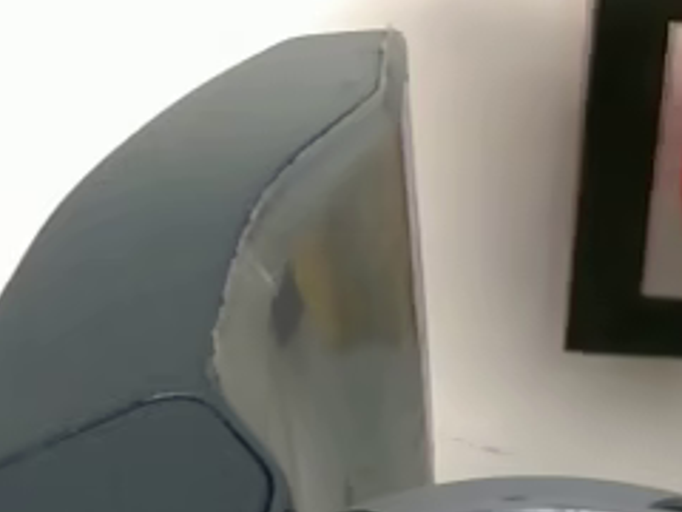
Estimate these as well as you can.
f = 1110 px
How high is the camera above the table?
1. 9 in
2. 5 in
1

